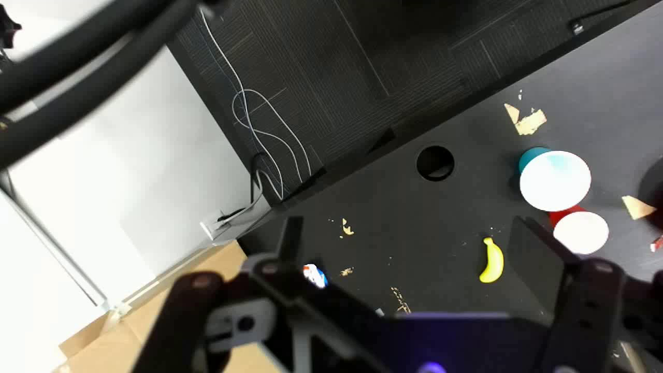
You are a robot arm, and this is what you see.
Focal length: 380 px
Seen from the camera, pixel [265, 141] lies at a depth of 1652 mm.
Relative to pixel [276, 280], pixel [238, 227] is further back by 1120 mm.
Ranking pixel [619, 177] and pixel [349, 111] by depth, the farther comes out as pixel [349, 111].
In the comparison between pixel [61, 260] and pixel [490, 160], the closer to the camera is pixel [490, 160].
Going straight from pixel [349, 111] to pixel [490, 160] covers 871 mm.
